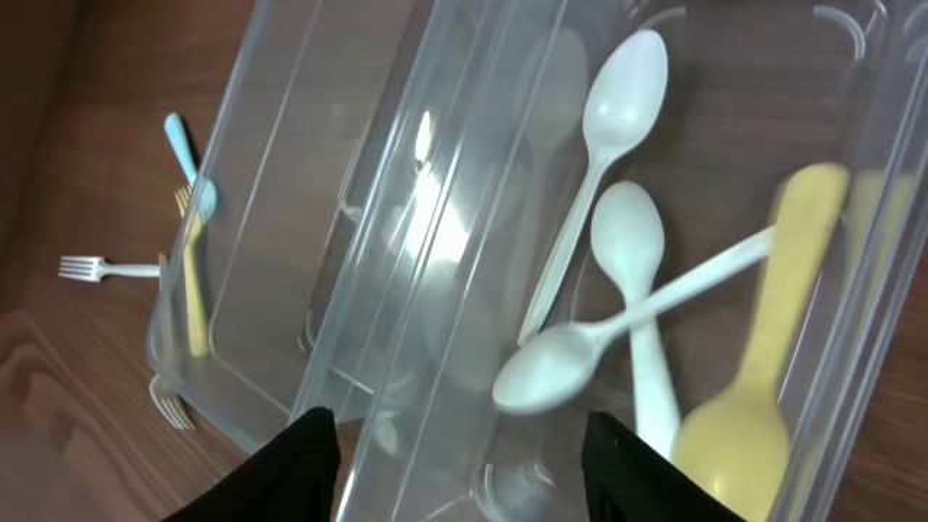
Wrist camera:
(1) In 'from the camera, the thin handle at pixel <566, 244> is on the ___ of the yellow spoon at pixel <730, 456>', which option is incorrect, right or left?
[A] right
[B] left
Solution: [A]
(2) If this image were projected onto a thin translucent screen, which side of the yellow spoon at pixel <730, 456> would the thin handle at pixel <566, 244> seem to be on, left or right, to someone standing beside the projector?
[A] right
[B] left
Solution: [B]
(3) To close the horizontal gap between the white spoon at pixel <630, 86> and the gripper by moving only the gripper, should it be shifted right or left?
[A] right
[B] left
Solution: [A]
